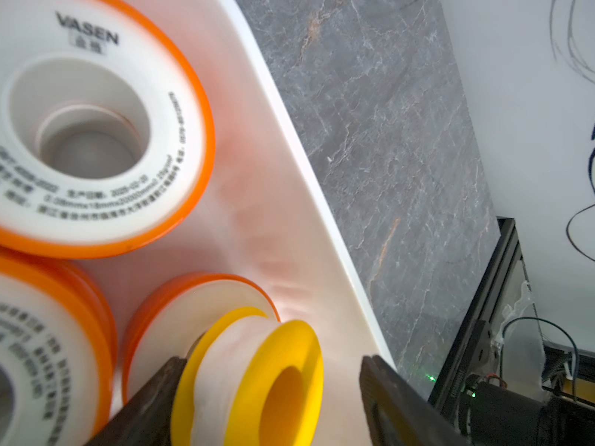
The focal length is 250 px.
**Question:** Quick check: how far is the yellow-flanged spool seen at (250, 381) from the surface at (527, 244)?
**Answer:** 0.591 m

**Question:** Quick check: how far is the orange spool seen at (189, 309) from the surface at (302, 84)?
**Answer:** 0.160 m

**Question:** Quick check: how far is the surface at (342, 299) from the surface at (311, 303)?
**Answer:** 0.021 m

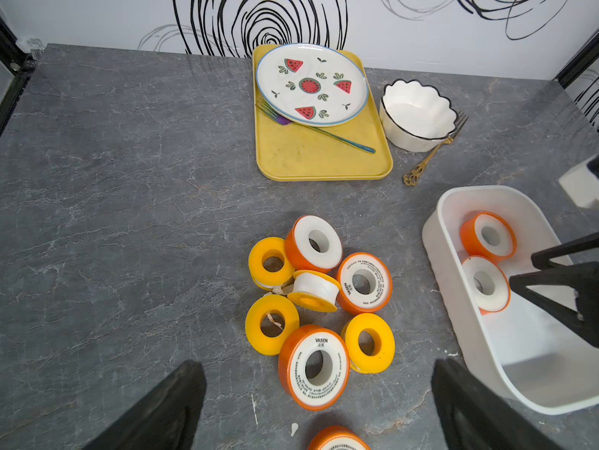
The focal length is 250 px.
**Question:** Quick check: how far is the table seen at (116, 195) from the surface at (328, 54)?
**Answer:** 0.442 m

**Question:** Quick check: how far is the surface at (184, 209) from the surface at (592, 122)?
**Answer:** 0.943 m

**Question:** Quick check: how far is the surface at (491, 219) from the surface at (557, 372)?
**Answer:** 0.193 m

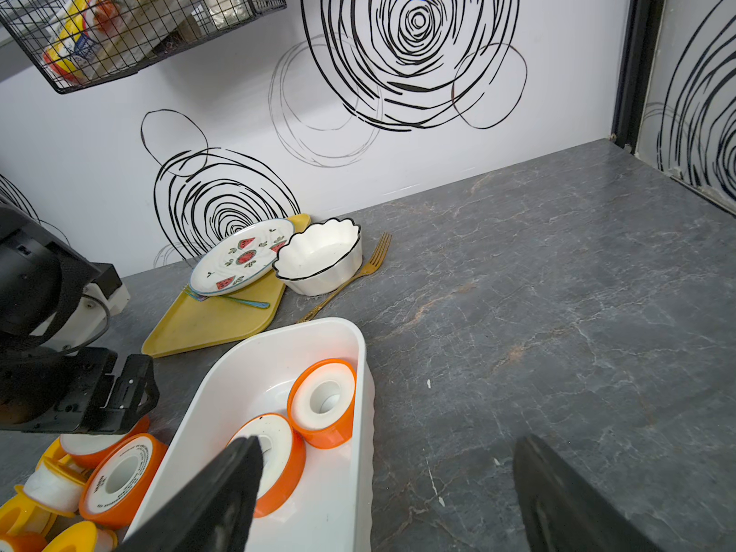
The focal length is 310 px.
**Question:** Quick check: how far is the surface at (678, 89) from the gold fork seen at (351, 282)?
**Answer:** 0.527 m

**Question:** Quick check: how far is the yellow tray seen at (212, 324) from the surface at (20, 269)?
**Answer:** 0.278 m

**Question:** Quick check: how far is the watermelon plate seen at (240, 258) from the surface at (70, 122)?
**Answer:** 0.395 m

